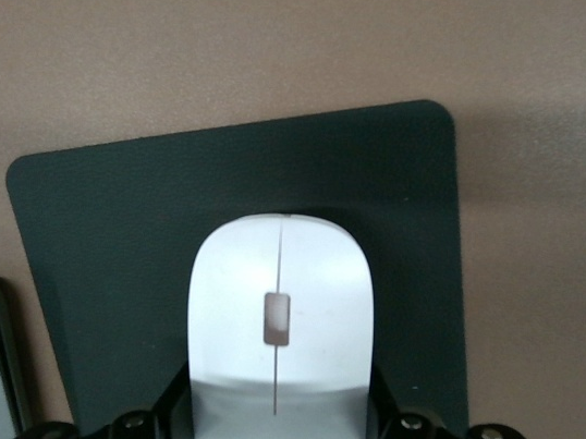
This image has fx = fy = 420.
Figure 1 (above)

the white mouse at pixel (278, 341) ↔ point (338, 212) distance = 49mm
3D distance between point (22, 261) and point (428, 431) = 155mm
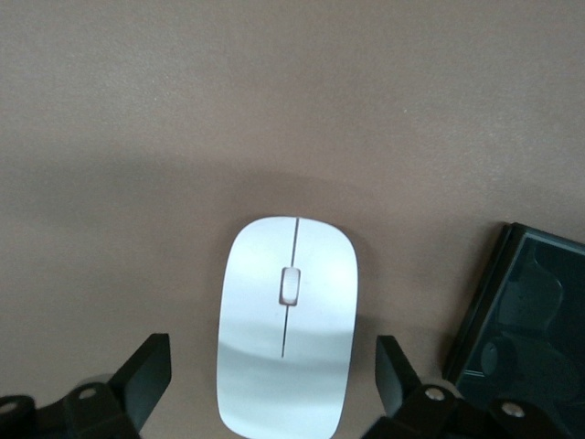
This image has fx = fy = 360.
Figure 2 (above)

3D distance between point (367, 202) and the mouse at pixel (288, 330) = 64mm
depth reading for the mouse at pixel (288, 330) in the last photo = 142mm
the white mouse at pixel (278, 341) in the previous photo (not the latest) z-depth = 129mm
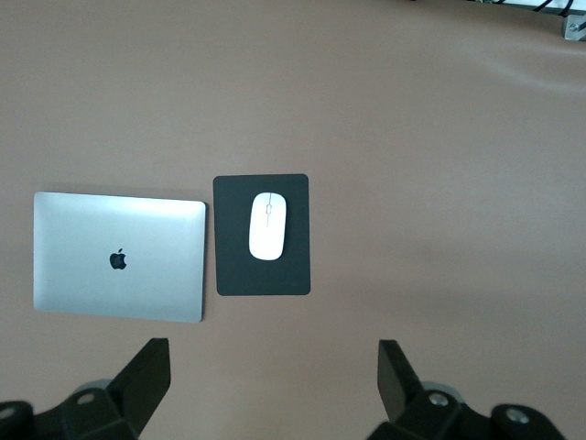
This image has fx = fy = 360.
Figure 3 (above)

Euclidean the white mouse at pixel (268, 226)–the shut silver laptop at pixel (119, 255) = 266mm
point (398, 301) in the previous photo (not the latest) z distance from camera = 161mm
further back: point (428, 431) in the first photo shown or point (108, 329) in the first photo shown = Point (108, 329) in the first photo shown
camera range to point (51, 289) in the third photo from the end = 165mm
